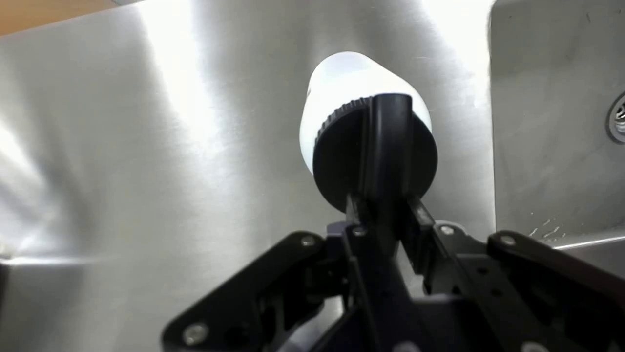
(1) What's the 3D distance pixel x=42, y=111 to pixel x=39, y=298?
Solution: 31.9 cm
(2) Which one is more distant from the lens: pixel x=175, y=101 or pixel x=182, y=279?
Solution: pixel x=182, y=279
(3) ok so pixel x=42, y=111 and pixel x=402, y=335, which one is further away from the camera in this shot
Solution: pixel x=42, y=111
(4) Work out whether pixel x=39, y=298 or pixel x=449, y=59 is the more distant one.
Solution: pixel x=39, y=298
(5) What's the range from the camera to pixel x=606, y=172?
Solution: 73.5 cm
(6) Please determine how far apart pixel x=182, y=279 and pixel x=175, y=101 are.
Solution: 27.3 cm
